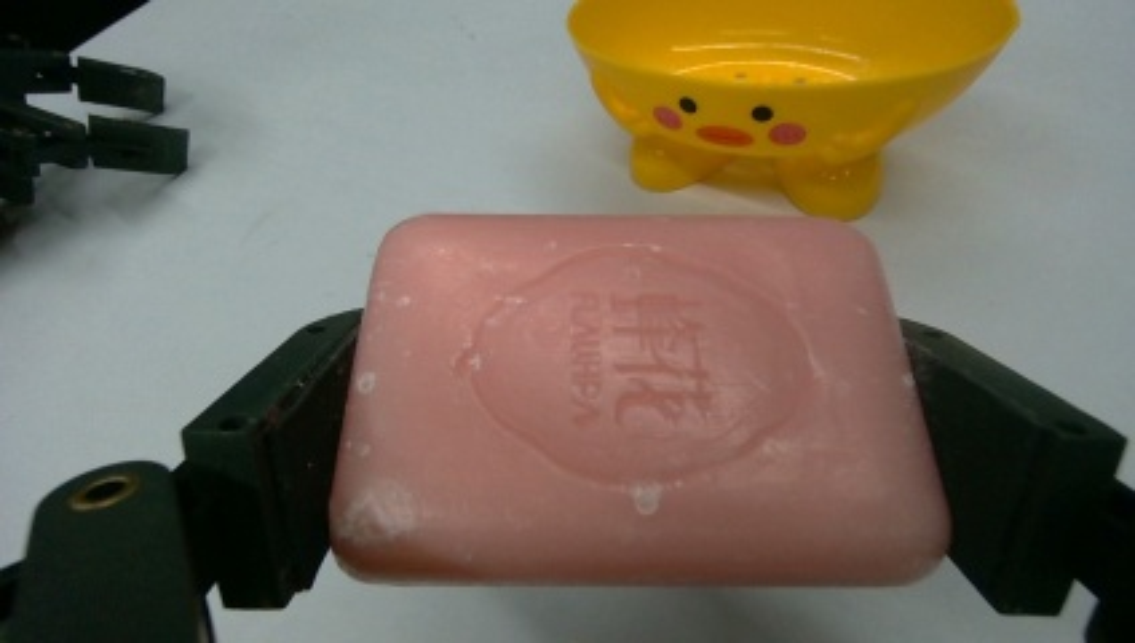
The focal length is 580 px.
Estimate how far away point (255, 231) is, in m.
0.259
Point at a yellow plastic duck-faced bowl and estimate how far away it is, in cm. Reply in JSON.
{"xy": [841, 89], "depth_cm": 14.5}
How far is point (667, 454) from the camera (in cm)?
7.1
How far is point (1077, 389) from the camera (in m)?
0.146
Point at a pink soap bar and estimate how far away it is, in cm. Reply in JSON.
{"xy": [635, 416], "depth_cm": 7.3}
